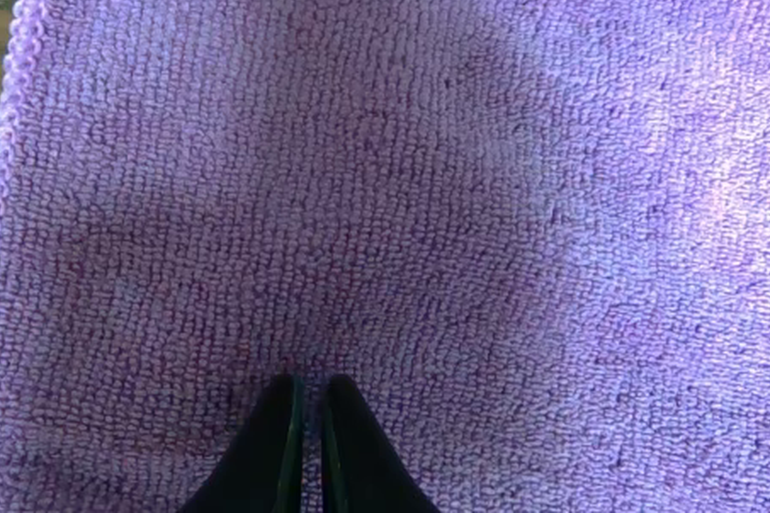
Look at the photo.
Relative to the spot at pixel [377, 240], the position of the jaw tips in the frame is lower.
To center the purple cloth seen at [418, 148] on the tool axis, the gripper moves 21 millimeters right and 38 millimeters up.
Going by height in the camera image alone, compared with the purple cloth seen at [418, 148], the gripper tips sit lower.
